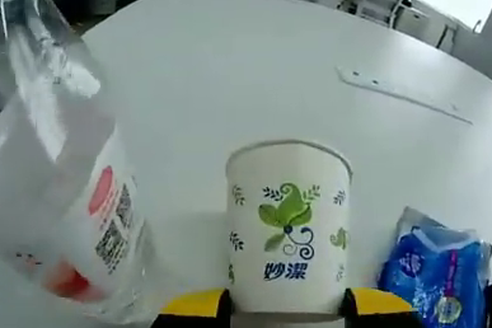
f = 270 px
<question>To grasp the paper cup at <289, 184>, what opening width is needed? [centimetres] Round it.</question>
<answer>It measures about 5 centimetres.</answer>
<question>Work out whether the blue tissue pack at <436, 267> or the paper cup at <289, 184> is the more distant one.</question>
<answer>Looks like the blue tissue pack.</answer>
